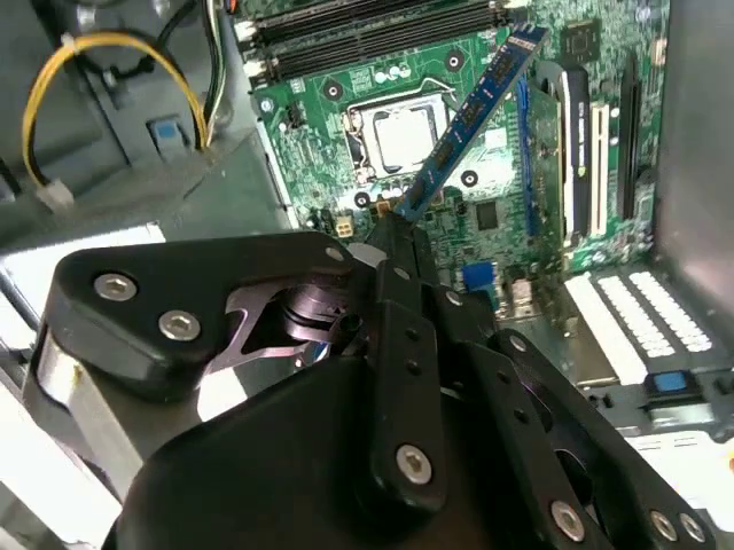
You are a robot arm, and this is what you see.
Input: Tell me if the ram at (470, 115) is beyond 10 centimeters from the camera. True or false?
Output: True.
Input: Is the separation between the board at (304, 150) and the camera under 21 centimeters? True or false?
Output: False.
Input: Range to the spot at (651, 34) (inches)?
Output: 10.0
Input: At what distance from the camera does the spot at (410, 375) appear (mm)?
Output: 82
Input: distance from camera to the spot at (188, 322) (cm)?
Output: 7.6
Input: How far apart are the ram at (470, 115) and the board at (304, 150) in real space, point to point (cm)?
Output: 15.5
